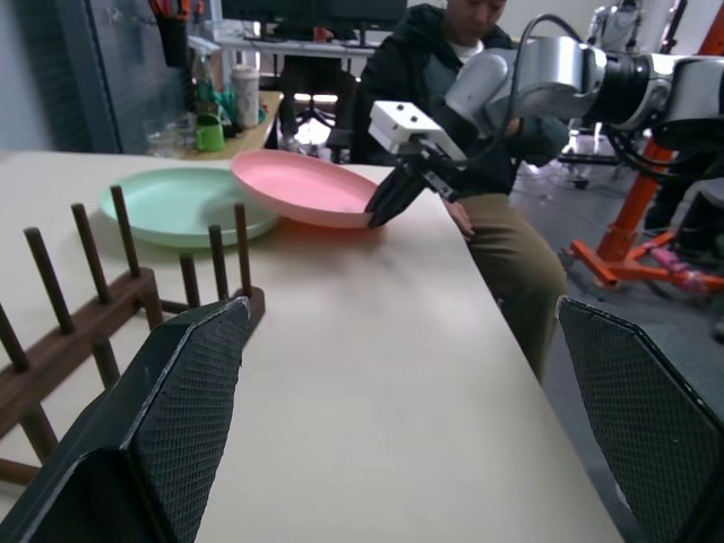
Would you say the spot at <122, 221> lies more than 50 centimeters from where the camera is?
Answer:
No
Would you say the spot at <621, 76> lies more than 20 centimeters from where the camera is?
Answer:
Yes
Would you say the spot at <236, 95> lies more than 300 centimeters from where the camera is?
Answer:
No
